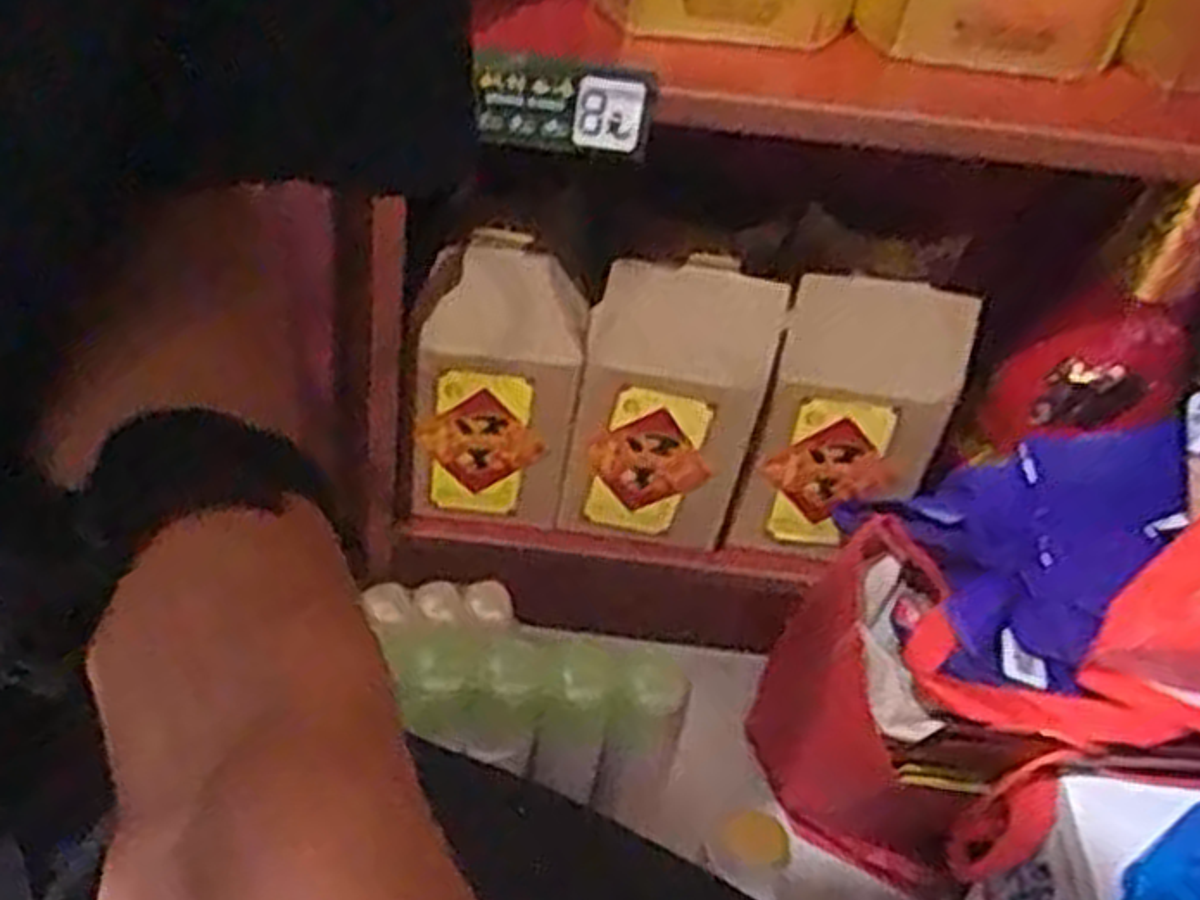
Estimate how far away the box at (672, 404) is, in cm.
88.0
